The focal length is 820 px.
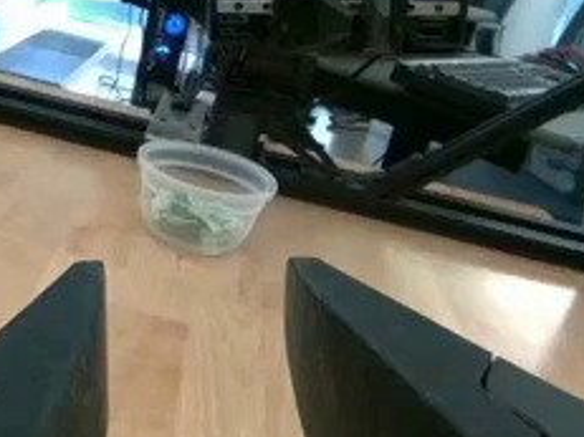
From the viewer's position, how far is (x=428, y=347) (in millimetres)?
83

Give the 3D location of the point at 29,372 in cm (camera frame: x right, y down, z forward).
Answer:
(-2.3, 1.4, 7.1)

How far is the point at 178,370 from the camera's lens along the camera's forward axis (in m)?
0.45

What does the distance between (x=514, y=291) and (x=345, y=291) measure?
0.64 meters

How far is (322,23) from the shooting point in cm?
56.8

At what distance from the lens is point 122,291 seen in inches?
20.17

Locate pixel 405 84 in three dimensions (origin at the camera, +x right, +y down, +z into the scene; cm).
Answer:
(14.1, -17.5, 110.2)

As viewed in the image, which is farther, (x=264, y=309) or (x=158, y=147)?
(x=158, y=147)

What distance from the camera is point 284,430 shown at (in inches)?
16.91

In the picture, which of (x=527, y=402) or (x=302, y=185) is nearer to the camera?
(x=527, y=402)

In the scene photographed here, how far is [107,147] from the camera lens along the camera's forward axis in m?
0.76

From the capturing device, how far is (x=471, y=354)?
8.3 cm

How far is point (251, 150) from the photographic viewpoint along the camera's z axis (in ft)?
2.54

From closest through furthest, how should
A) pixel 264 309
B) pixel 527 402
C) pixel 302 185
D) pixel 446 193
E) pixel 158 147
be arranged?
pixel 527 402, pixel 264 309, pixel 158 147, pixel 302 185, pixel 446 193

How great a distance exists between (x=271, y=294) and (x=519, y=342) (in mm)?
180

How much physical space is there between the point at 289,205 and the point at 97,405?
0.67 meters

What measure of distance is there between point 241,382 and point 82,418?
1.273 feet

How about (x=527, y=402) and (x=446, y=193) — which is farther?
(x=446, y=193)

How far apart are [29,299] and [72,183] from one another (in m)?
0.21

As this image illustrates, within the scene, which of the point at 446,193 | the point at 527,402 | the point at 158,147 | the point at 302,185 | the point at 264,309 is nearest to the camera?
the point at 527,402

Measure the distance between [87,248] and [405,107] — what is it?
0.67 metres

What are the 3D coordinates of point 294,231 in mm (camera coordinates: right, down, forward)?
(-1, 10, 699)

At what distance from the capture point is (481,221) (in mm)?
827
